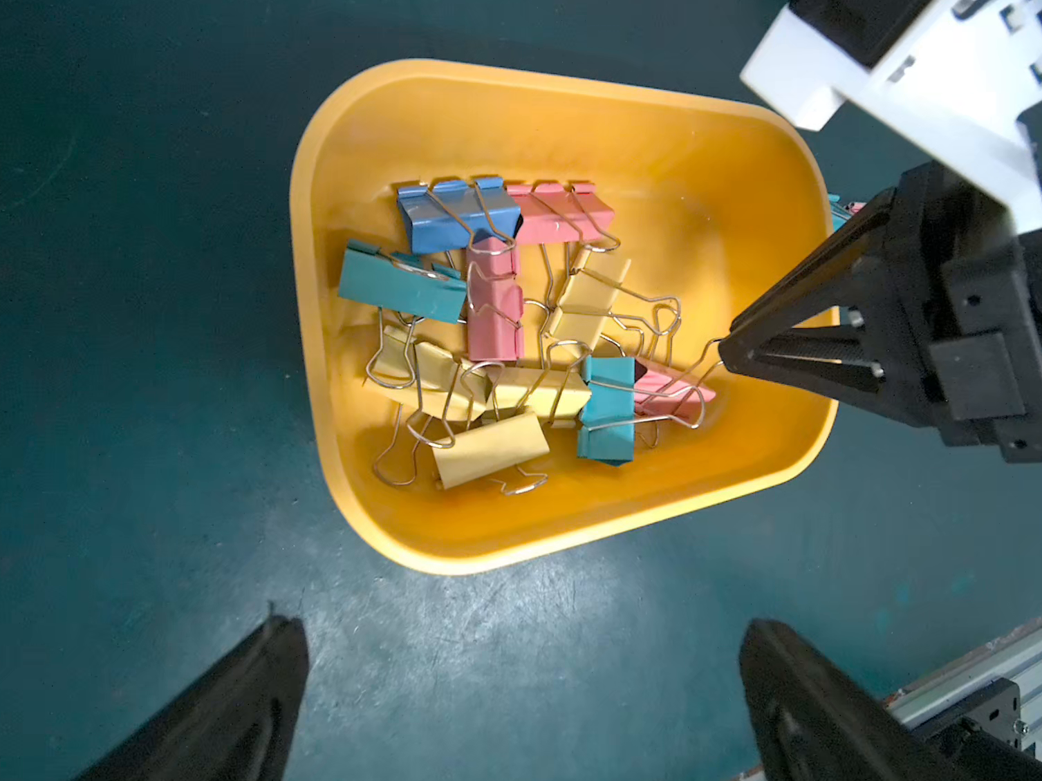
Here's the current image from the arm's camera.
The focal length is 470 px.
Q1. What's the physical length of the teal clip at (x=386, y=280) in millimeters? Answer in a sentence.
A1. The true length of the teal clip at (x=386, y=280), not its pixel size, is 49 millimetres.

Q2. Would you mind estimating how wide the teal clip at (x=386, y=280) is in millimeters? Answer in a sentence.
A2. To grasp the teal clip at (x=386, y=280), the gripper must open about 22 millimetres.

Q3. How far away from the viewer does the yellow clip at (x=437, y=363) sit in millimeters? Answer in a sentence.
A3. The picture puts the yellow clip at (x=437, y=363) at a depth of 202 millimetres.

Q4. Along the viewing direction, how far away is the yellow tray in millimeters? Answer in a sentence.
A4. The estimated depth of the yellow tray from the camera is 245 millimetres.

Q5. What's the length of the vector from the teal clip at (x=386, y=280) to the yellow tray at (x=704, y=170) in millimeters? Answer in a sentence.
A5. The distance from the teal clip at (x=386, y=280) to the yellow tray at (x=704, y=170) is 174 millimetres.

